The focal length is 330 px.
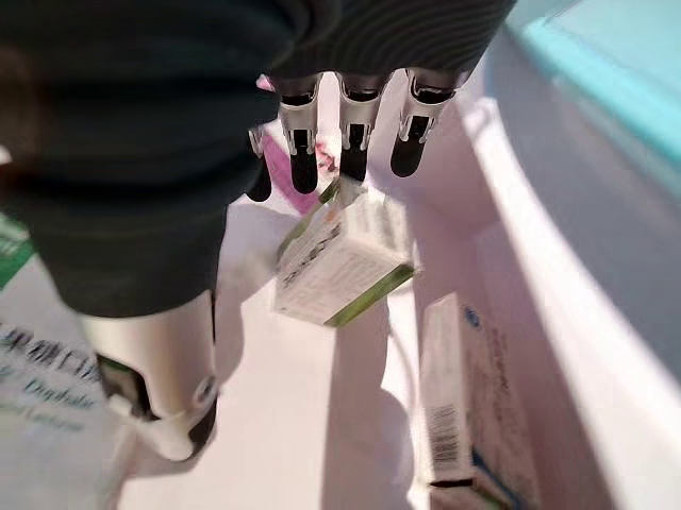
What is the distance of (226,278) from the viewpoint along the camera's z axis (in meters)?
0.151

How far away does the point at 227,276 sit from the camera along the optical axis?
0.500 ft

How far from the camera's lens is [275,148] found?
0.692 ft

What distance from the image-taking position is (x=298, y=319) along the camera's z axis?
0.161 metres

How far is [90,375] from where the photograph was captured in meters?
0.101

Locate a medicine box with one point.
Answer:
(338, 260)

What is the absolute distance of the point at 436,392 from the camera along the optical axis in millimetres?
197

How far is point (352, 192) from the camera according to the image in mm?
133

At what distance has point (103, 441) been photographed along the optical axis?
0.096 meters
